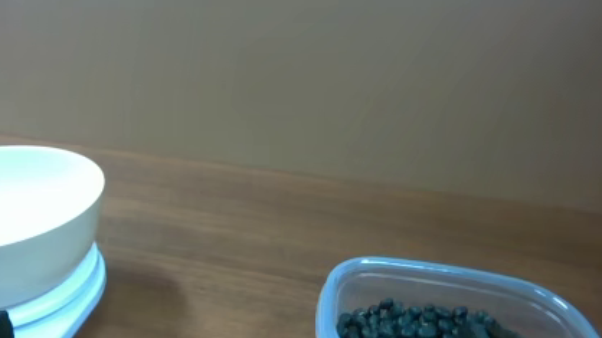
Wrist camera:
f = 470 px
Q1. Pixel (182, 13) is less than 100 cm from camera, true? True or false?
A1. True.

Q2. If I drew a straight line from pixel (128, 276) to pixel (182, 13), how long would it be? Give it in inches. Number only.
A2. 13.3

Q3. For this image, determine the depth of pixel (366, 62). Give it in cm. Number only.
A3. 57.4

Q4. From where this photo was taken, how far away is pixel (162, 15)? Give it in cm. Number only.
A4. 57.5

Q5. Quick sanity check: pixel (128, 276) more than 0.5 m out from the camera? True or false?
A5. False.

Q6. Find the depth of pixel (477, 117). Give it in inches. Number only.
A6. 23.1

